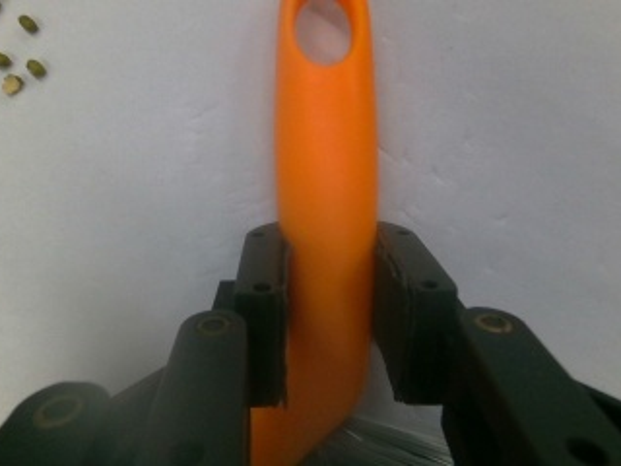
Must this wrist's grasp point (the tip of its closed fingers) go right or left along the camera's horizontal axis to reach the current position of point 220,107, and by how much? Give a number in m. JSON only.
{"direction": "left", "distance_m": 0.027}

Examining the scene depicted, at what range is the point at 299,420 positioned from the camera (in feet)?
0.28

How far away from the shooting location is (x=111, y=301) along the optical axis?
108mm

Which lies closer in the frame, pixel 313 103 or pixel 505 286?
pixel 313 103

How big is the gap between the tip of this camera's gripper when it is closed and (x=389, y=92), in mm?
48

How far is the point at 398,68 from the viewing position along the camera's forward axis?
0.11 metres

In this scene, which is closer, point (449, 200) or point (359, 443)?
point (359, 443)

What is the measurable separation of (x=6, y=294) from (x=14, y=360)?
18mm

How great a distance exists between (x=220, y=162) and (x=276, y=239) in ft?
0.12

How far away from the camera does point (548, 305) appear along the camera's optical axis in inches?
4.29

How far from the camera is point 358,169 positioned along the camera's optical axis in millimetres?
84

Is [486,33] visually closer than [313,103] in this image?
No

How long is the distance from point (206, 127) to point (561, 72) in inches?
3.76

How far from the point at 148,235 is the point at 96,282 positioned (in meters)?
0.02

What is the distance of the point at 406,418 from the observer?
93mm

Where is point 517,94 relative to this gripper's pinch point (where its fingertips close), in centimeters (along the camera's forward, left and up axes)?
(0.1, -5.2, 4.3)

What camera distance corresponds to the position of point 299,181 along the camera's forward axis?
84mm

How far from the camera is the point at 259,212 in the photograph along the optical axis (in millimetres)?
110

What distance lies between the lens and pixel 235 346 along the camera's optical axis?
6.2 cm

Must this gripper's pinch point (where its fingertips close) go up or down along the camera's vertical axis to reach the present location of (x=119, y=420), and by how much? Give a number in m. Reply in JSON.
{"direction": "down", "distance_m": 0.019}

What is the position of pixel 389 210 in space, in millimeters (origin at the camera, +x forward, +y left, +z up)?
(111, -20, 6)

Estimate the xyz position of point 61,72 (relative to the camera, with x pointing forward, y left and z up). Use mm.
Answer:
(113, 70, 45)

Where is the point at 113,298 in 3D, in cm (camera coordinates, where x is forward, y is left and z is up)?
(10.8, 5.2, -1.7)

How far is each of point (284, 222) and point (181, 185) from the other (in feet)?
0.13

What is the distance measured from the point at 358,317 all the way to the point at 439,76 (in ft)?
0.23
